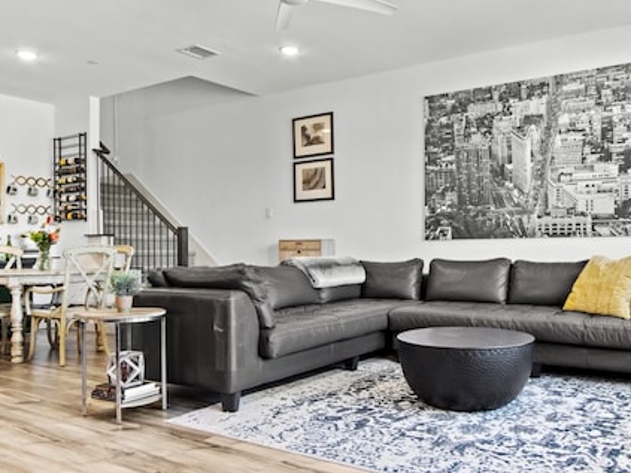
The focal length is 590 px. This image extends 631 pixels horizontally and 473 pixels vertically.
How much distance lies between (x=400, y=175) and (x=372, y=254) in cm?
91

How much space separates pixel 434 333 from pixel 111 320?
189cm

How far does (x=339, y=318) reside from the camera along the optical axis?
425cm

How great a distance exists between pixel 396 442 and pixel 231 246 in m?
5.30

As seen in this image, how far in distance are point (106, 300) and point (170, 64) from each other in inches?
96.8

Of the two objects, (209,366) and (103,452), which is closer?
(103,452)

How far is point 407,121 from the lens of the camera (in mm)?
6142

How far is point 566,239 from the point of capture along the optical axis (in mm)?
5099

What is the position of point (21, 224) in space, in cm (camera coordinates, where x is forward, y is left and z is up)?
(755, 353, 14)

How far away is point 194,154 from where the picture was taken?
8.28 meters

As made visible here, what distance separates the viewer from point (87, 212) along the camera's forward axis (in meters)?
7.58

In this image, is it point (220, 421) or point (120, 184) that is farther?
point (120, 184)

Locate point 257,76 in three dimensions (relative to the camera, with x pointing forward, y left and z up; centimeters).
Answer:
(663, 62, 175)

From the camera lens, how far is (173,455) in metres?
2.73

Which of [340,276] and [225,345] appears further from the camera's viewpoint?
[340,276]

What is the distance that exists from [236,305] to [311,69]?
361cm

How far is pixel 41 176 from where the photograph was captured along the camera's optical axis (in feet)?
25.5

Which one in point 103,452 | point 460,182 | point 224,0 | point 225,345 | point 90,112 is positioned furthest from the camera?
point 90,112

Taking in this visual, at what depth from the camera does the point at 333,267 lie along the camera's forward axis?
17.3 feet

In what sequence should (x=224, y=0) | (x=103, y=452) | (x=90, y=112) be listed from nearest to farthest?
(x=103, y=452) → (x=224, y=0) → (x=90, y=112)

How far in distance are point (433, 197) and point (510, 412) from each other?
10.1ft

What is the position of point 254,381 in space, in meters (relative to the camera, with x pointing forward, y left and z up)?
(3.56, 0.36, -0.87)

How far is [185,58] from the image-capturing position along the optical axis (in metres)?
5.96
